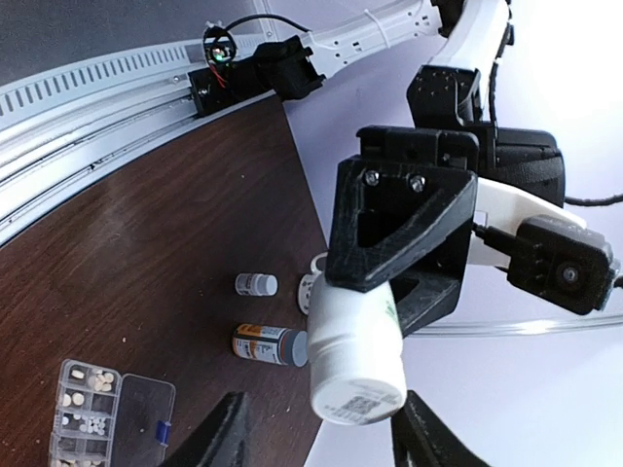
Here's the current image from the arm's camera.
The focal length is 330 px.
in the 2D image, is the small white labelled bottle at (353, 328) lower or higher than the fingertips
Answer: higher
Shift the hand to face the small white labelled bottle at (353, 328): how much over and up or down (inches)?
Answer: 0.3 in right, then 1.1 in up
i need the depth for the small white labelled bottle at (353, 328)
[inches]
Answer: 3.4 in
